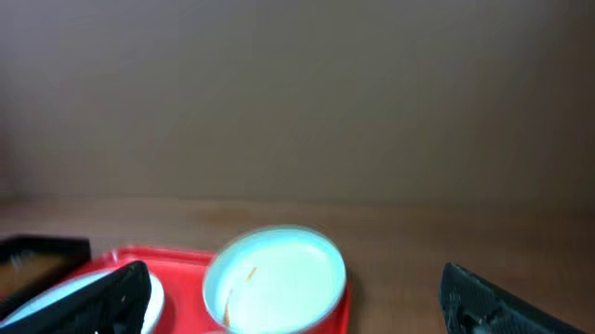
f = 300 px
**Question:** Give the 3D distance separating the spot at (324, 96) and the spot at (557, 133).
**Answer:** Around 0.42 m.

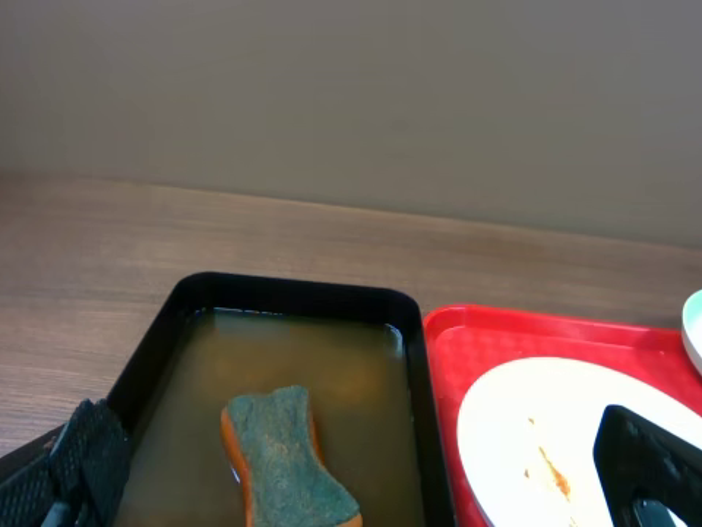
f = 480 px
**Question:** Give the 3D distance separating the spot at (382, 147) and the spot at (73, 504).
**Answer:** Around 0.54 m.

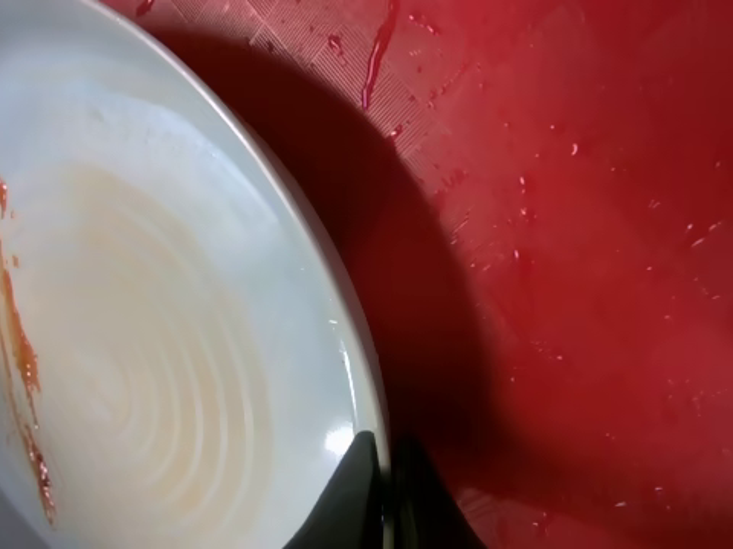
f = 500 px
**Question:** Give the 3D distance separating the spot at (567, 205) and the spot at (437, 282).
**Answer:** Around 0.03 m.

